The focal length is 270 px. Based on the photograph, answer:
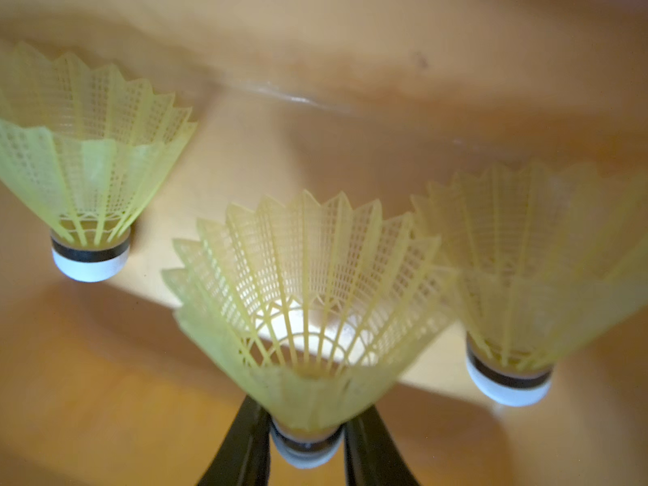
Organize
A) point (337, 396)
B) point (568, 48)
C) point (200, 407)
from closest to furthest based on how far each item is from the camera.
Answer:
point (337, 396) → point (568, 48) → point (200, 407)

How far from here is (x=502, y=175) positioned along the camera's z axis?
0.346 ft

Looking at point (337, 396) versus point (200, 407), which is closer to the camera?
point (337, 396)

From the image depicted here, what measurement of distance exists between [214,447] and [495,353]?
121 mm

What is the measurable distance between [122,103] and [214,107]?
0.041 meters

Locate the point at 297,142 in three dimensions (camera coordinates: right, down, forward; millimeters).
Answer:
(-11, -37, 107)

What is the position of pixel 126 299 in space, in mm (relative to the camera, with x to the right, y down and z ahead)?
(-102, 27, 134)

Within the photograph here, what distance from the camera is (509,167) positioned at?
10.6 centimetres

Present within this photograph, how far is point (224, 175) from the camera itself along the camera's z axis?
11.3 cm

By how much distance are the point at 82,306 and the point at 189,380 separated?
6.7cm

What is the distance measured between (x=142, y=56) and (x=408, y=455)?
204 mm

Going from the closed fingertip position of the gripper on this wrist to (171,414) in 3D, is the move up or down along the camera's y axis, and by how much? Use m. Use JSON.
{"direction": "down", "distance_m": 0.027}

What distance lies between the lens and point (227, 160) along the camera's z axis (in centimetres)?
11.1

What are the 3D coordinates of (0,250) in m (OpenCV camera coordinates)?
(-0.134, 0.003, 0.104)

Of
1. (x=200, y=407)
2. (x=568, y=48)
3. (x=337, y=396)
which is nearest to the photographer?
(x=337, y=396)

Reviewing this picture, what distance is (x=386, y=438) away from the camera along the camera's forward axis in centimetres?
6.9

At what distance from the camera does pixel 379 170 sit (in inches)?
4.23

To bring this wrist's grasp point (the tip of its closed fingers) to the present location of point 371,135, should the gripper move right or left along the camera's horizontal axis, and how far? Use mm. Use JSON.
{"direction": "right", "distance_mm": 24}

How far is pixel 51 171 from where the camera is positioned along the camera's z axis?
71 mm

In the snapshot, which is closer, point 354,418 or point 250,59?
point 354,418

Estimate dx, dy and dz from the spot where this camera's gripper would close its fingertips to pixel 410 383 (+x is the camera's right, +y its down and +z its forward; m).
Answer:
(0.046, 0.012, 0.036)

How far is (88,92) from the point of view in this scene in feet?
0.346

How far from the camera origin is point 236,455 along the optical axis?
0.205ft

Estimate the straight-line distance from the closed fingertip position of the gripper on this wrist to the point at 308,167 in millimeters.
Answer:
78

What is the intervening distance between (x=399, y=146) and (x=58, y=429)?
17.4 centimetres

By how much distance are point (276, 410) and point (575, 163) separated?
0.419 ft

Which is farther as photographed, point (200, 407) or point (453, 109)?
point (200, 407)
